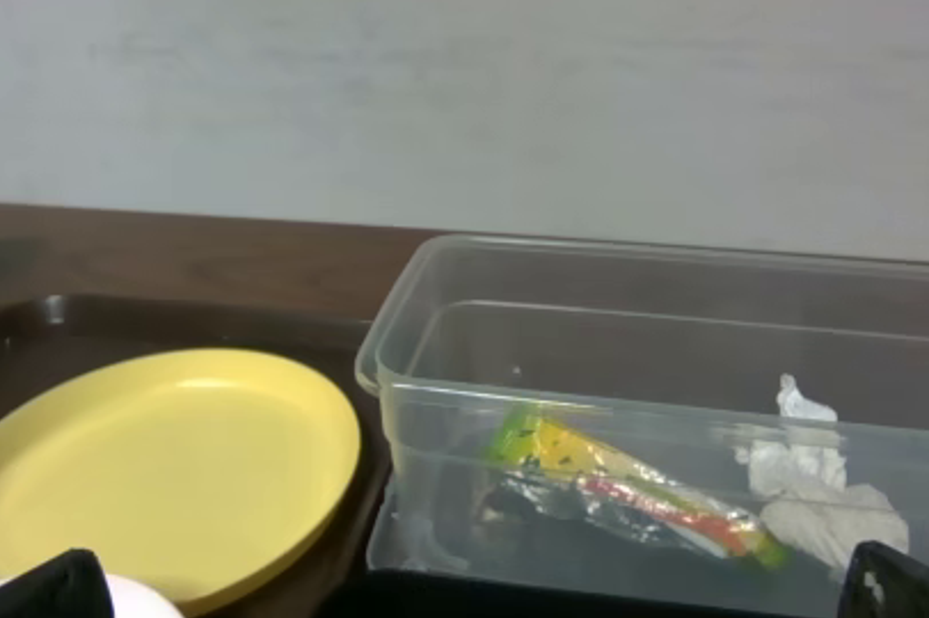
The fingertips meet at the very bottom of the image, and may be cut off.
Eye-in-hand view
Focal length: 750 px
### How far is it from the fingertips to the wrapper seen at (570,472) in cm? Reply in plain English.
The straight-line distance between the gripper tips and the wrapper is 18.8 cm.

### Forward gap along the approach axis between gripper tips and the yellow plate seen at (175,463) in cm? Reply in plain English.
The gripper's remaining advance to be level with the yellow plate is 23.5 cm.

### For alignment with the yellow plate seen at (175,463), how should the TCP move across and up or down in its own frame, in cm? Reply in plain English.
In gripper coordinates, pointing the fingers straight at the yellow plate seen at (175,463) calls for a shift of 14.2 cm left and 13.5 cm down.

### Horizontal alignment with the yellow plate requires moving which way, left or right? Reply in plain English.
To grasp the yellow plate, the jaws have to slide left.

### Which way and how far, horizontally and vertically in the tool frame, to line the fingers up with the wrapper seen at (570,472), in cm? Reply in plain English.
The alignment correction needed for the wrapper seen at (570,472) in the gripper's own frame is 4.0 cm right and 8.8 cm down.

